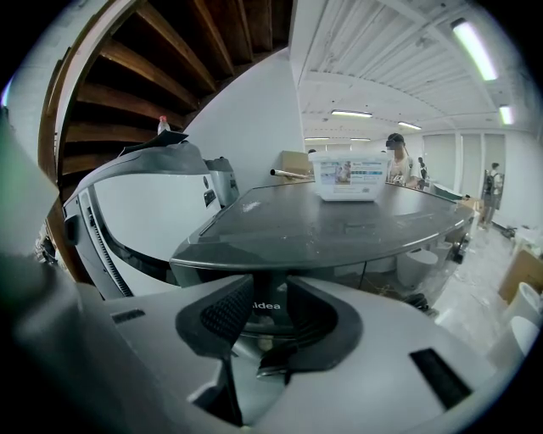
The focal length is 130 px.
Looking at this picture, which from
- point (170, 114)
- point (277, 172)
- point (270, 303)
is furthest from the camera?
point (170, 114)

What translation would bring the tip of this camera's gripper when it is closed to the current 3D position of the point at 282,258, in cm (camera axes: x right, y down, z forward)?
(1.5, -1.4, 0.2)

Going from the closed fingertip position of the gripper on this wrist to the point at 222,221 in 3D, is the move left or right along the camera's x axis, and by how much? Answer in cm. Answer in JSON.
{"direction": "left", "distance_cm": 8.1}

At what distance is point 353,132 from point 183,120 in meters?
5.087

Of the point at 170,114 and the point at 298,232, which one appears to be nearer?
the point at 298,232

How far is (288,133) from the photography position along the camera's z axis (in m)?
1.310

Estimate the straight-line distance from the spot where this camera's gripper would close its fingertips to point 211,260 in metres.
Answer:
0.054

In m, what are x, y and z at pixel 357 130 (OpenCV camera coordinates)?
(2.970, -2.918, 3.527)

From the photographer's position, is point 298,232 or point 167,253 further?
point 167,253

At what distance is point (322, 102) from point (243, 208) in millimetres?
3693

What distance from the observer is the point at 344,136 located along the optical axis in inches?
158.01

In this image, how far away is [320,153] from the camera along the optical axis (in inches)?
8.69

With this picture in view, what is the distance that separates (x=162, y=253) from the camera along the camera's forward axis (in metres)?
0.283

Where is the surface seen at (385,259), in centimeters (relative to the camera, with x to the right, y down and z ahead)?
(10.2, 4.2, 9.0)

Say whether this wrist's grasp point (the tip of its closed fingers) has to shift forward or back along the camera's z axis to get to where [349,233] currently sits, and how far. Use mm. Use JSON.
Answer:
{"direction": "forward", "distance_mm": 23}

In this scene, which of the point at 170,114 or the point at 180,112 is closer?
the point at 170,114

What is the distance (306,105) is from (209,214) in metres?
3.602

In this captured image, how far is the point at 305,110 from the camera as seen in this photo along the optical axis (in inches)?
110.23

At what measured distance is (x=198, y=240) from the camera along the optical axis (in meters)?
0.156

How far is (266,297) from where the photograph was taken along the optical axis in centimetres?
12.0

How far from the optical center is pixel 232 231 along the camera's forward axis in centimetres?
17.0

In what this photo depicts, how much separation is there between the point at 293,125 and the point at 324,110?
103.11 inches

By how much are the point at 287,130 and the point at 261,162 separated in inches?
18.70

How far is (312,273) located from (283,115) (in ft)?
5.320

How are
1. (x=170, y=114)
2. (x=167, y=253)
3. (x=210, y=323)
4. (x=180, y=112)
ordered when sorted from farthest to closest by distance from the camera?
(x=180, y=112)
(x=170, y=114)
(x=167, y=253)
(x=210, y=323)

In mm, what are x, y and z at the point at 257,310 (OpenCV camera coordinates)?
(-18, 112, 126)

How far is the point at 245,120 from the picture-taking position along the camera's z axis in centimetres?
121.5
